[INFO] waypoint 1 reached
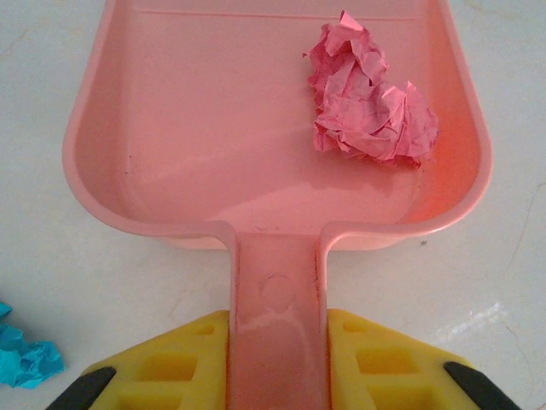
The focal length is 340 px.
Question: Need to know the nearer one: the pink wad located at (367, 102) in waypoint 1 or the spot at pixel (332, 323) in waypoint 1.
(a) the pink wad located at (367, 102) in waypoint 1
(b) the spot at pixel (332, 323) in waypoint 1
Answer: (b) the spot at pixel (332, 323) in waypoint 1

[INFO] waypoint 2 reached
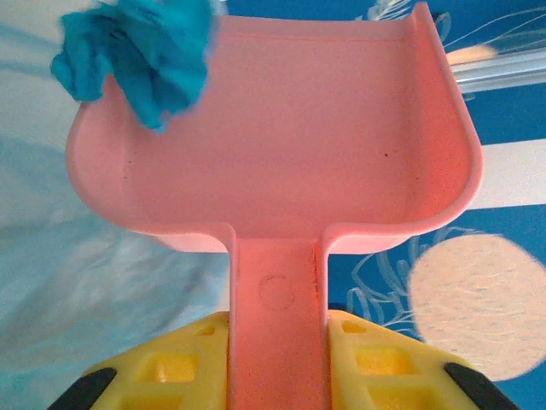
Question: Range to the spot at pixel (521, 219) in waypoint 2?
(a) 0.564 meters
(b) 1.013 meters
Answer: (a) 0.564 meters

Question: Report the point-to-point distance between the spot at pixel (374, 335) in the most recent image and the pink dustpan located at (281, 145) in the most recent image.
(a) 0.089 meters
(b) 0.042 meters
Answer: (a) 0.089 meters

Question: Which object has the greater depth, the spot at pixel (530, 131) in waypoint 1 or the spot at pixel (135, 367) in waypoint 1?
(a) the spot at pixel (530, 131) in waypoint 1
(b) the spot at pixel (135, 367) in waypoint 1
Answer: (a) the spot at pixel (530, 131) in waypoint 1

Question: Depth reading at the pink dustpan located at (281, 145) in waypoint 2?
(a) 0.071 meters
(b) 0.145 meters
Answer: (b) 0.145 meters

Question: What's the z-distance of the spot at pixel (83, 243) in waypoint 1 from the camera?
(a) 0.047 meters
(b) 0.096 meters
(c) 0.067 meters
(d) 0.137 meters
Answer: (d) 0.137 meters

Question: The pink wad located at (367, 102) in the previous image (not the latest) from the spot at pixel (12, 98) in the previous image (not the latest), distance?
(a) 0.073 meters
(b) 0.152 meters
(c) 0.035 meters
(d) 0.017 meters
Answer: (b) 0.152 meters

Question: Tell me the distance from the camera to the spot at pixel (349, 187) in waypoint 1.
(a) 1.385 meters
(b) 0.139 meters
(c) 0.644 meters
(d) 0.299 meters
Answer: (b) 0.139 meters

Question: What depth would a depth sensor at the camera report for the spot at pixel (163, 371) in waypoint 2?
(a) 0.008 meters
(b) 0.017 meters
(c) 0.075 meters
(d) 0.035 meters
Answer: (c) 0.075 meters

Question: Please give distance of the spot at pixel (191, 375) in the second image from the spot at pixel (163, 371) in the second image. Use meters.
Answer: 0.007 meters

